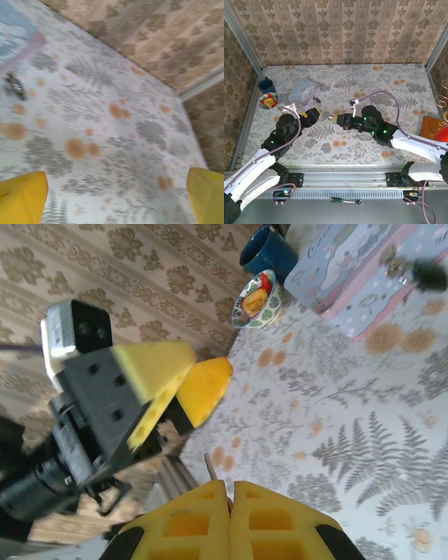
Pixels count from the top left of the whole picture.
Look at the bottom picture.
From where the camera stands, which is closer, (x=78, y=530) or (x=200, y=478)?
(x=200, y=478)

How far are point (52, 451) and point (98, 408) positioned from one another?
0.279ft

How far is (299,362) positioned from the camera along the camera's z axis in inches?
16.76

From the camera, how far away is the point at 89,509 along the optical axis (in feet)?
2.111

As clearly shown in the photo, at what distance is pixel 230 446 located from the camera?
0.489m

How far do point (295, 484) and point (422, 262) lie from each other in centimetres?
29.2

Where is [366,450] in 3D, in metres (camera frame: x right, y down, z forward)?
(0.149, 0.062, 0.287)

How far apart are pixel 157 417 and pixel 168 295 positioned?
21.36 inches

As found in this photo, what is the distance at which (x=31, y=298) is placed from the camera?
52.0cm

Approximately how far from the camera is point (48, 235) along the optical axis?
51.2 cm

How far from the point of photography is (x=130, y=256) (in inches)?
22.79

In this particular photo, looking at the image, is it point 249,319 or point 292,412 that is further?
point 249,319

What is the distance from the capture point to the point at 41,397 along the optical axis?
21.82 inches

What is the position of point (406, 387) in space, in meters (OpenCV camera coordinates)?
(0.186, -0.004, 0.278)

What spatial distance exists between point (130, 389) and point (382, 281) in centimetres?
30.3

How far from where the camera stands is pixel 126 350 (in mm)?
137

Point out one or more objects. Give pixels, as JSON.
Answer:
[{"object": "key", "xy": [211, 466]}]
